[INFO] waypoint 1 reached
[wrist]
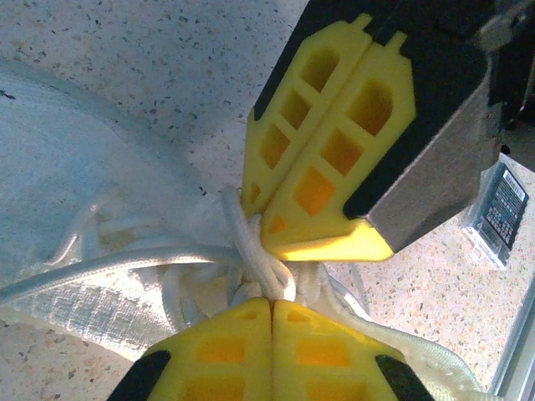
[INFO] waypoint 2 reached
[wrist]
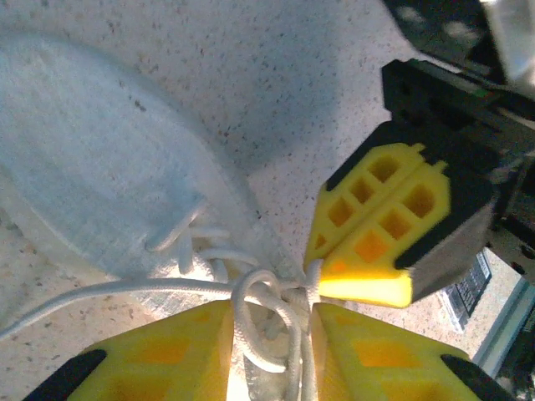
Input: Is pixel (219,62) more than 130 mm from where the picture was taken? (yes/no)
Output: yes
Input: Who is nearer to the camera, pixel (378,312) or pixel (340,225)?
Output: Pixel (340,225), it seems.
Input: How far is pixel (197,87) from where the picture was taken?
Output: The camera is 190 mm from pixel (197,87).
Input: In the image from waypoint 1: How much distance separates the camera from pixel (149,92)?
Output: Looks like 168 mm.
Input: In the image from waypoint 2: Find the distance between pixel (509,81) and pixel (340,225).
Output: That's roughly 71 mm.
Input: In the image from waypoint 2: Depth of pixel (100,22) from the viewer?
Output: Estimated at 163 mm.
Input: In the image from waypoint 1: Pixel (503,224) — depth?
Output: Close to 277 mm.
